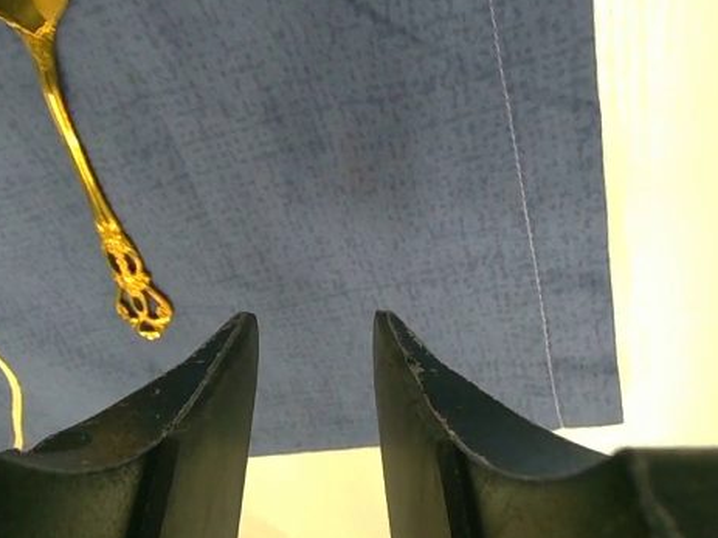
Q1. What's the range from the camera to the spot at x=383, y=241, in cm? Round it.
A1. about 18 cm

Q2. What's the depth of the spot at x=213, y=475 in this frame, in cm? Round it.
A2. about 9 cm

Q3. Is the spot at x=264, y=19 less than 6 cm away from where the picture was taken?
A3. nope

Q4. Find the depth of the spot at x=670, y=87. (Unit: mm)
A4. about 143 mm

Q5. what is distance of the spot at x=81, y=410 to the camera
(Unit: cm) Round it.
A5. about 25 cm

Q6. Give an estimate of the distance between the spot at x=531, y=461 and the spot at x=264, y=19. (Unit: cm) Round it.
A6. about 11 cm

